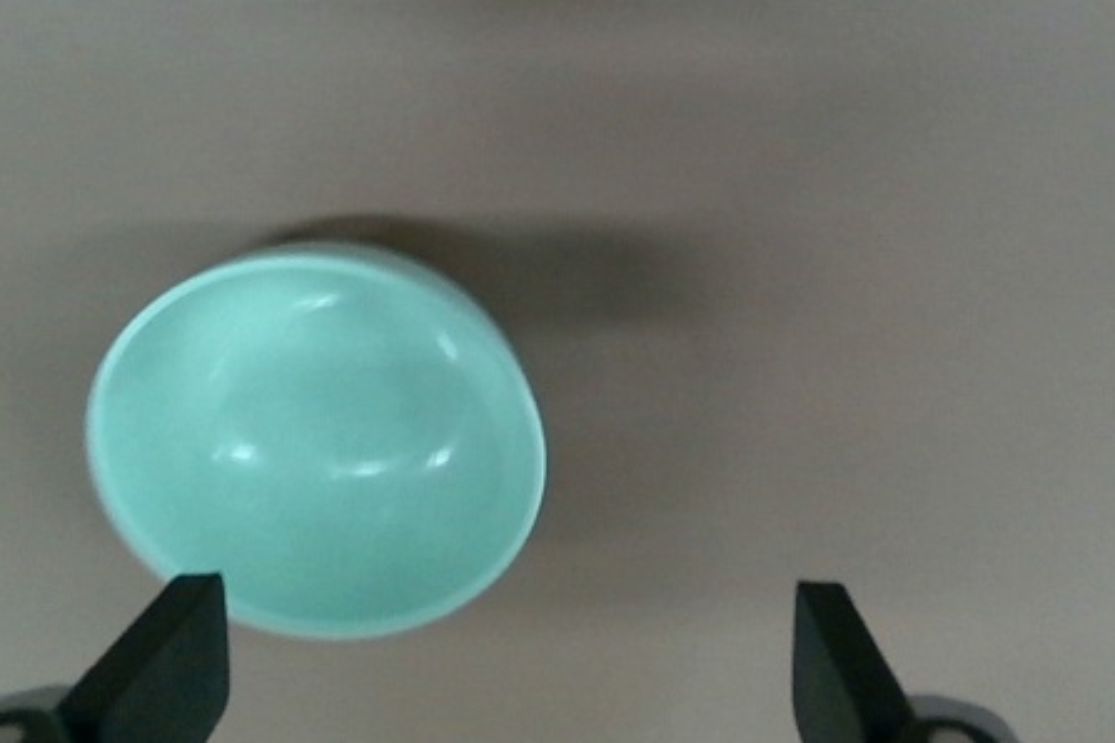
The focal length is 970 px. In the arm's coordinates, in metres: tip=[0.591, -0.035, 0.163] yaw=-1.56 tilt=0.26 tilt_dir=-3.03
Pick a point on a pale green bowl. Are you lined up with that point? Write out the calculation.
Pale green bowl: at (318, 432)
Where the gripper would land: (530, 248)
Offset right in the picture ≈ -0.076 m
Offset up in the picture ≈ -0.065 m
Picture right, in the arm's axes = (cos(yaw), sin(yaw)) = (cos(-1.56), sin(-1.56)) = (0.011, -1.000)
Picture up, in the arm's axes = (-sin(yaw), cos(yaw)) = (1.000, 0.011)
Move = offset right × picture right + offset up × picture up = -0.076 × (0.011, -1.000) + (-0.065) × (1.000, 0.011) = (-0.066, 0.075) m
New position = tip + move = (0.591, -0.035) + (-0.066, 0.075) = (0.525, 0.040) m
Length of the move = √((-0.066)² + 0.075²) = 0.100 m
Lined up (within 0.02 m)? 0.100 ≥ 0.02, so no
